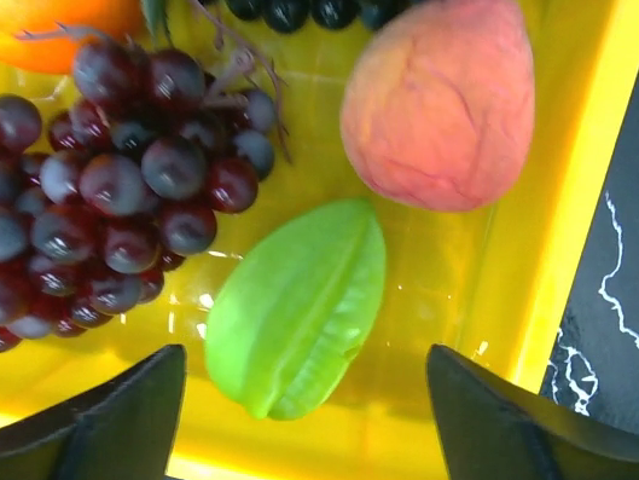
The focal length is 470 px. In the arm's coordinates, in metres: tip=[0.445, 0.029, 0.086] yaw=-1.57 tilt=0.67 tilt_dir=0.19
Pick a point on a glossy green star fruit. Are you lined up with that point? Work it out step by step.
Glossy green star fruit: at (294, 313)
Going straight down, the gripper lands at: (316, 332)
Error right in the image ≈ -0.007 m
Error up in the image ≈ 0.007 m
Image right, in the arm's axes = (cos(yaw), sin(yaw)) = (cos(-1.57), sin(-1.57)) = (0.001, -1.000)
Image up, in the arm's axes = (-sin(yaw), cos(yaw)) = (1.000, 0.001)
Move = error right * image right + error up * image up = -0.007 * (0.001, -1.000) + 0.007 * (1.000, 0.001) = (0.007, 0.007) m
Goal = tip + move = (0.445, 0.029) + (0.007, 0.007) = (0.452, 0.036) m
Length of the move = sqrt(0.007^2 + 0.007^2) = 0.010 m
Lined up (within 0.02 m)? 0.010 < 0.02, so yes
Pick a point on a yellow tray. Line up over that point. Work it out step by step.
Yellow tray: at (478, 278)
Going straight down, the gripper lands at: (316, 332)
Error right in the image ≈ 0.065 m
Error up in the image ≈ 0.014 m
Image right, in the arm's axes = (cos(yaw), sin(yaw)) = (cos(-1.57), sin(-1.57)) = (0.001, -1.000)
Image up, in the arm's axes = (-sin(yaw), cos(yaw)) = (1.000, 0.001)
Move = error right * image right + error up * image up = 0.065 * (0.001, -1.000) + 0.014 * (1.000, 0.001) = (0.014, -0.065) m
Goal = tip + move = (0.445, 0.029) + (0.014, -0.065) = (0.459, -0.036) m
Length of the move = sqrt(0.014^2 + (-0.065)^2) = 0.066 m
Lined up before moving (within 0.02 m)? 0.066 >= 0.02, so no
